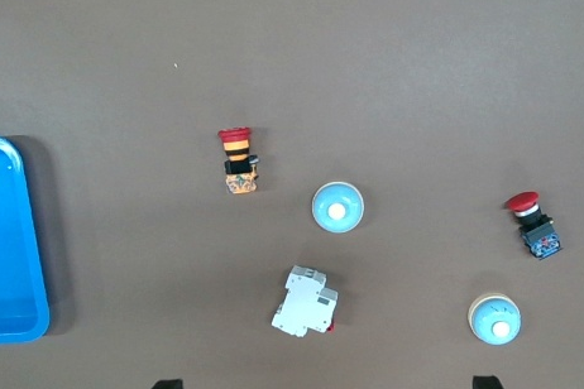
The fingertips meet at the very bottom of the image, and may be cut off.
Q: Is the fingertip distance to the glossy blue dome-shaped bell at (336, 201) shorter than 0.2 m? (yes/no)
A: No.
